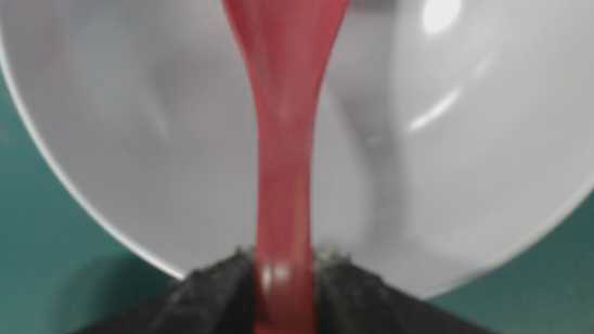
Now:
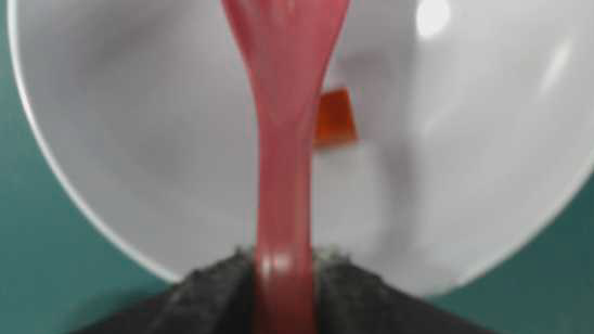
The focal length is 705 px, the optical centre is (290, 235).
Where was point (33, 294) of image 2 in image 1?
[23, 262]
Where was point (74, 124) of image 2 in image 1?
[61, 100]
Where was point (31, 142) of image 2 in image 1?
[15, 104]
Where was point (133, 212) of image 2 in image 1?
[127, 193]
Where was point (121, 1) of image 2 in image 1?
out of view
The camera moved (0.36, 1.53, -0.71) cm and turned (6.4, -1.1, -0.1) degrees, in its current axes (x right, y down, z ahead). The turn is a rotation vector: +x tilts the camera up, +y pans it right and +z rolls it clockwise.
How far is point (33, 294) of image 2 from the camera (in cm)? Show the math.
Match in image 1: (23, 262)
Lens distortion: small
Without the rotation = (23, 262) rotated by (-6.4, 1.1, 0.1) degrees = (36, 341)
Parallax in y = 341 − 294 = 47 px
Pixels from centre = 341 − 235 = 106 px
Depth = (focal length × move down − pixels from centre × move ahead) / parallax = (705 × 1.53 − 106 × (-0.71)) / 47 = (1078.65 − (-75.26)) / 47 = 1153.91 / 47 = 24.6 cm
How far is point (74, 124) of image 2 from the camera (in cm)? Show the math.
Match in image 1: (61, 100)
Lens distortion: small
Without the rotation = (61, 100) rotated by (-6.4, 1.1, 0.1) degrees = (79, 180)
Parallax in y = 180 − 124 = 56 px
Pixels from centre = 180 − 235 = -55 px
Depth = (focal length × move down − pixels from centre × move ahead) / parallax = (705 × 1.53 − (-55) × (-0.71)) / 56 = (1078.65 − 39.05) / 56 = 1039.6 / 56 = 18.6 cm
